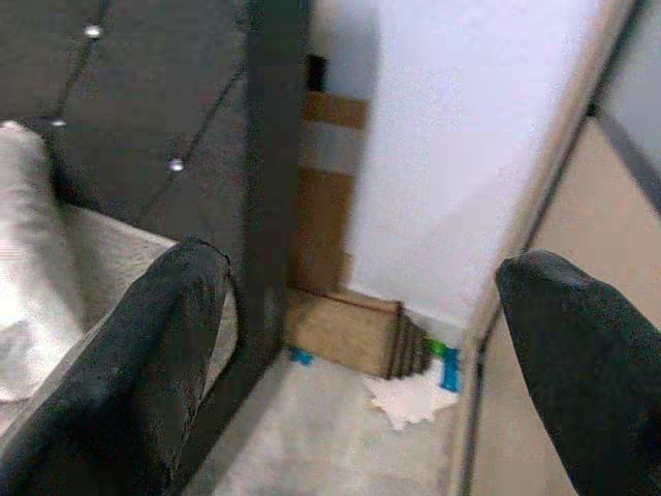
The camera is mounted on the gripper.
* **more distant: the flattened cardboard box at (342, 332) or the surface at (491, 73):** flattened cardboard box at (342, 332)
* **camera proximity the surface at (362, 433) vs the surface at (186, 254):** surface at (186, 254)
* **camera range to the surface at (224, 360) (cm):** 75.4
* **depth separation the surface at (163, 264) to the surface at (420, 88) (cm):** 79.1
* **the surface at (439, 105) distance from viewpoint (cm):** 87.3
